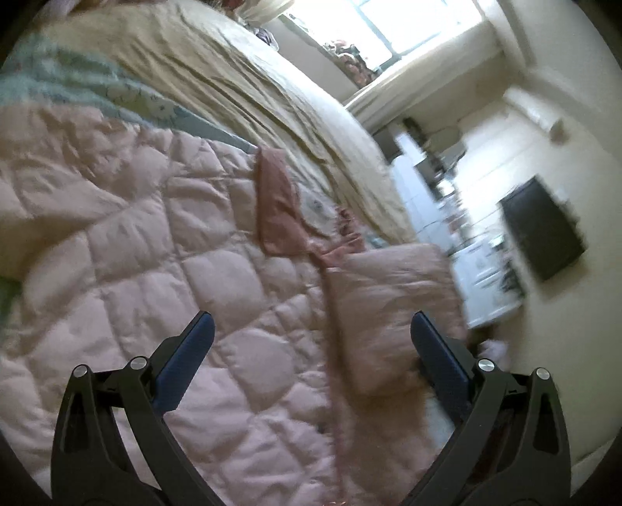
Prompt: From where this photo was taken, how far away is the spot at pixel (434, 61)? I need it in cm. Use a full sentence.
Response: The camera is separated from the spot at pixel (434, 61) by 169.6cm.

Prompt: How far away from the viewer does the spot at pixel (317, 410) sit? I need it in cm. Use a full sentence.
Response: Measured from the camera, the spot at pixel (317, 410) is 18.7cm away.

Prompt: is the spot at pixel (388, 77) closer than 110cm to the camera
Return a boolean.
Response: False

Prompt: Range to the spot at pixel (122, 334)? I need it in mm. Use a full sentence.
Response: Relative to the camera, the spot at pixel (122, 334) sits at a depth of 107mm.

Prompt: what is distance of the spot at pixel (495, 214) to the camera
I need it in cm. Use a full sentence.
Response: Looking through the camera, the spot at pixel (495, 214) is about 156.7cm away.

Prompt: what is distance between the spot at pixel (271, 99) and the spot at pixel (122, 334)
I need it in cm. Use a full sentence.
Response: The 3D distance between the spot at pixel (271, 99) and the spot at pixel (122, 334) comes to 61.1cm.

